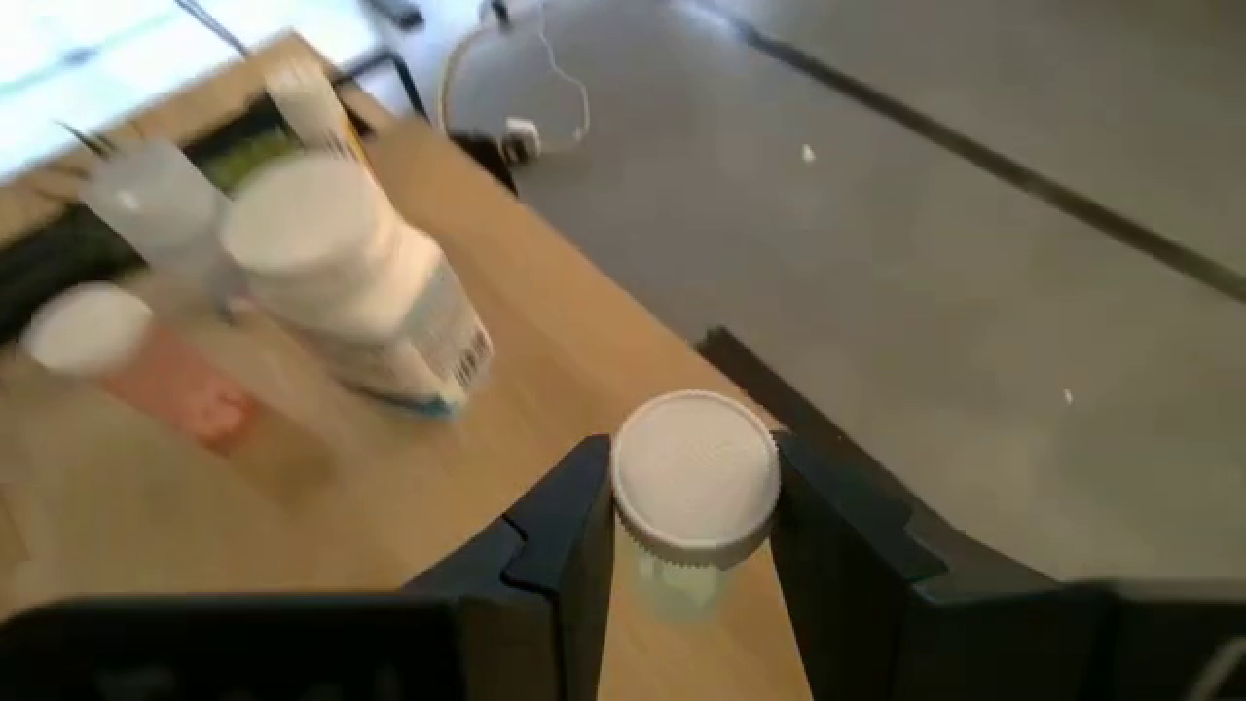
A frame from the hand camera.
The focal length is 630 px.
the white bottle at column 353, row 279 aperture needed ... 44 mm.
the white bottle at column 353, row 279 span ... 87 mm.
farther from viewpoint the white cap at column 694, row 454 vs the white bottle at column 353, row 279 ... The white bottle.
